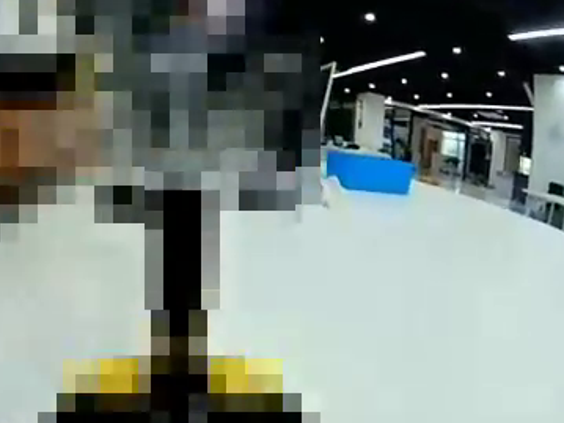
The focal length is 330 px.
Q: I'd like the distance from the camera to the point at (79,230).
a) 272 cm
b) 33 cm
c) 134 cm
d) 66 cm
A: b)
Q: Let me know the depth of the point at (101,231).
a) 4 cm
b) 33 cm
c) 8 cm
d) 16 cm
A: b)
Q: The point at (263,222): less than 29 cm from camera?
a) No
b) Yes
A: a)
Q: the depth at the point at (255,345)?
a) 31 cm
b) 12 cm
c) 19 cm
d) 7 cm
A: c)
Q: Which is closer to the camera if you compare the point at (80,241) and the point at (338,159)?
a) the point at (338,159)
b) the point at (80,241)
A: b)
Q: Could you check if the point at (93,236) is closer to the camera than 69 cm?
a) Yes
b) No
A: a)
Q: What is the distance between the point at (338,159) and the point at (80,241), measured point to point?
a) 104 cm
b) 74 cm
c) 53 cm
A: b)
